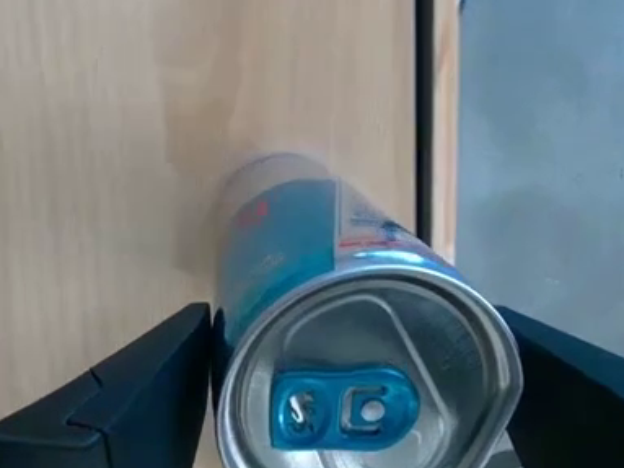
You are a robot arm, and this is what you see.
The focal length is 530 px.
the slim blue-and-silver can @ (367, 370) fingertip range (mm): 28
